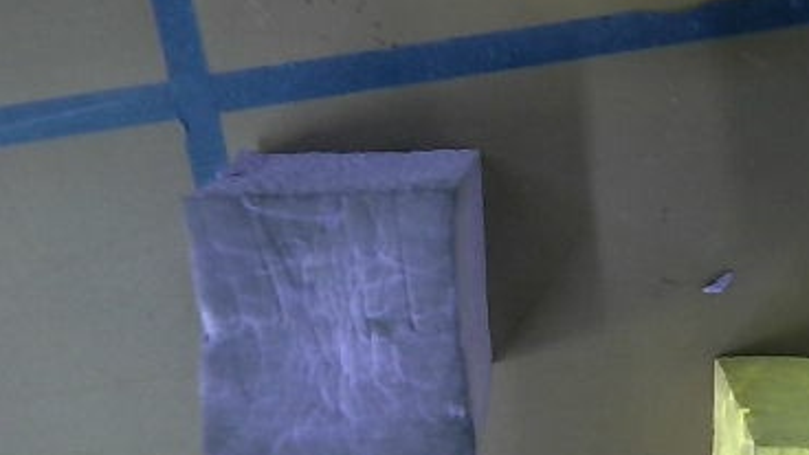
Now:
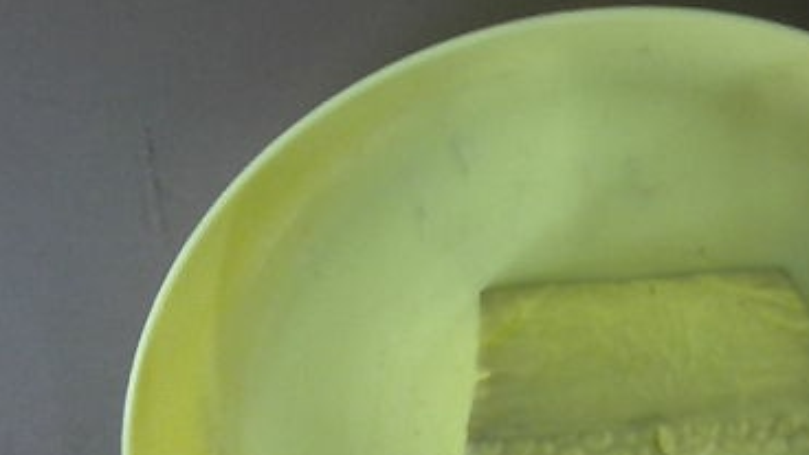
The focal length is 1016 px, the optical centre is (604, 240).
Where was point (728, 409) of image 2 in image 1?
moved
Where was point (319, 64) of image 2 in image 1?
out of view
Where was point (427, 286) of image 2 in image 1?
out of view
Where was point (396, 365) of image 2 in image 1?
out of view
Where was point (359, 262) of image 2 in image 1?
out of view
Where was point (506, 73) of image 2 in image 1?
out of view
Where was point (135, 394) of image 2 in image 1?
out of view
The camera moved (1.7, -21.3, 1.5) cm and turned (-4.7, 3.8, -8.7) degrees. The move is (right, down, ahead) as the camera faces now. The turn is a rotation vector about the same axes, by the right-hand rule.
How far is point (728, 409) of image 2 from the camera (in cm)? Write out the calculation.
In image 1: it moved, so can't triangulate
Depth ≈ 14.2 cm
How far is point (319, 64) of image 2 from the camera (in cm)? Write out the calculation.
In image 1: out of view, so can't triangulate
Depth ≈ 18.0 cm
